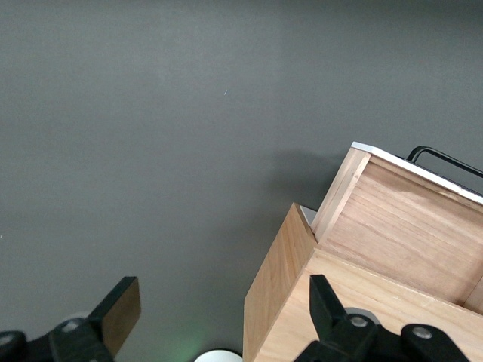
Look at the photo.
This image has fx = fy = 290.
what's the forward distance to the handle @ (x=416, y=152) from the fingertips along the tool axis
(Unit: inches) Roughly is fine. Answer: 11
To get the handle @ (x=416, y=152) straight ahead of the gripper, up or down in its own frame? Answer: up
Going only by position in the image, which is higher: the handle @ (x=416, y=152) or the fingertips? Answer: The handle @ (x=416, y=152).
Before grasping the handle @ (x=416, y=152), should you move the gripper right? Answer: Yep.
